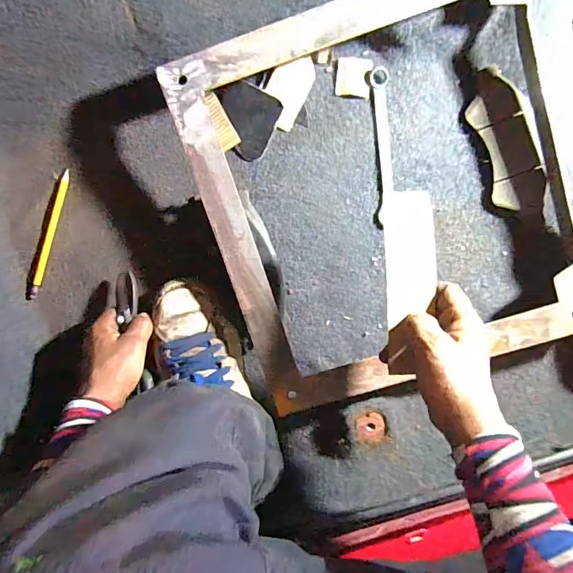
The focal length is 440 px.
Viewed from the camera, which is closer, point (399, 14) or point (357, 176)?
point (399, 14)

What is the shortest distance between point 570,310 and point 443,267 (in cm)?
14.1

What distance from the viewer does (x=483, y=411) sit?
33.9 cm

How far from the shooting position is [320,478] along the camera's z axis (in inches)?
20.80

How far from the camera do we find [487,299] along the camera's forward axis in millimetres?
537

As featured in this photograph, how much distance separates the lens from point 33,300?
1.841ft

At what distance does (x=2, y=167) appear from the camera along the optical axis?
0.547m

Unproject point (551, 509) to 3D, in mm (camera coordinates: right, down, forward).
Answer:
(181, 152, 297)

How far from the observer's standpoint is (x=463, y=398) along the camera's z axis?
13.14 inches

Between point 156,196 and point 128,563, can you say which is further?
point 156,196

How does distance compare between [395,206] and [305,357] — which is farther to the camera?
[305,357]

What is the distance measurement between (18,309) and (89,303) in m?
0.084

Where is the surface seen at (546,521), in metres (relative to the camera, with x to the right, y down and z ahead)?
(0.175, 0.158, 0.294)

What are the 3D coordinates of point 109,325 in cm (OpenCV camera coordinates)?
(-20.3, 4.5, 50.2)

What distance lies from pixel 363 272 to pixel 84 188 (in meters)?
0.364

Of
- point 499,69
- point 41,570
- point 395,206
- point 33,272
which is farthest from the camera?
point 33,272

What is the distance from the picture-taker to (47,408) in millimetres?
528

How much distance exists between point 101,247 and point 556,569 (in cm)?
54.9

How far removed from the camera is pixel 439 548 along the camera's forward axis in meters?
0.462

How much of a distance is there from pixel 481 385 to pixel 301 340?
24.7 cm

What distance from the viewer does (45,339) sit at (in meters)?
0.560

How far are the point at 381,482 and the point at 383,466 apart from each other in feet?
0.075

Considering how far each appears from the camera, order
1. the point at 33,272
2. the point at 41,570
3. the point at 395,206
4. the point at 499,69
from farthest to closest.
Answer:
the point at 33,272 → the point at 499,69 → the point at 395,206 → the point at 41,570
